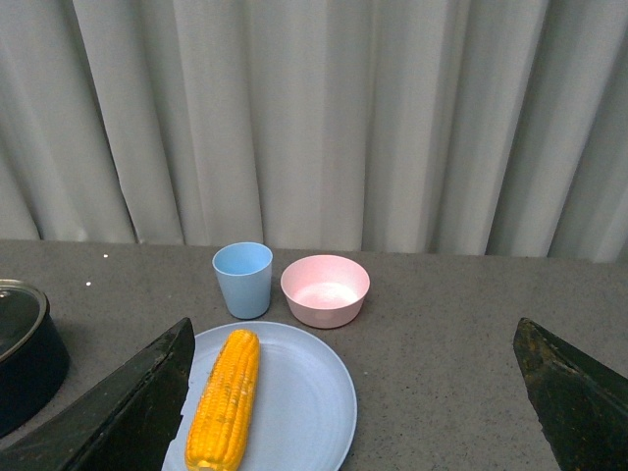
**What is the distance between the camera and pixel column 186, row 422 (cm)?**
38.7 cm

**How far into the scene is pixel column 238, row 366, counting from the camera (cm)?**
39.9 cm

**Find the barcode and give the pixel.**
I don't see any barcode in this image.

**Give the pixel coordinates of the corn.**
column 224, row 397

